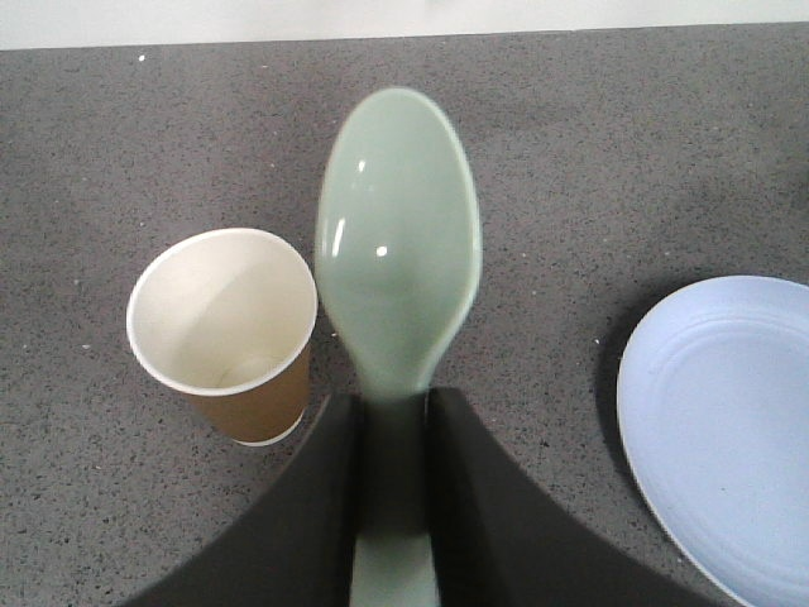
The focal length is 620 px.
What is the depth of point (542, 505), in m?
0.079
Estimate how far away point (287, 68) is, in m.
0.565
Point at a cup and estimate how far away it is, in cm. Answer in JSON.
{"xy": [223, 309], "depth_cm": 34.9}
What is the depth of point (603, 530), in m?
0.367
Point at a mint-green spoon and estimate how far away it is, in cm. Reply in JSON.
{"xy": [397, 245], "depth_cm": 12.6}
